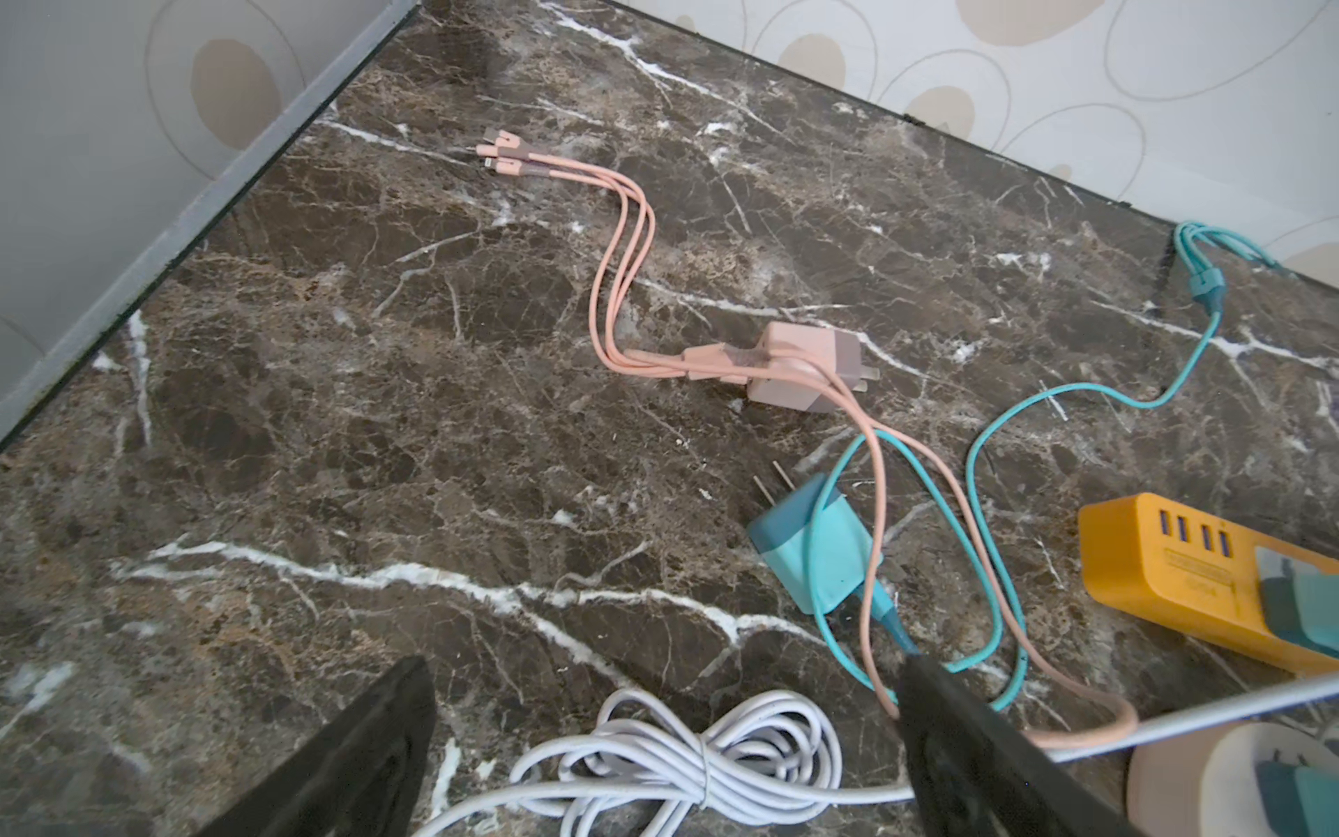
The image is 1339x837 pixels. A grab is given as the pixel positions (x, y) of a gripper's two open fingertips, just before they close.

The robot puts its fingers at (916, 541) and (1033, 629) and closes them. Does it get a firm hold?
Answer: No

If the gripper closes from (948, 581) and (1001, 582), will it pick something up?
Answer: Yes

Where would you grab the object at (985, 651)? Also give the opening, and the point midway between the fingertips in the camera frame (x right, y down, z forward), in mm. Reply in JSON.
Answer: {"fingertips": [[948, 576], [1002, 591]], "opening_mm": 29, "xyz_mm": [154, 76, 230]}

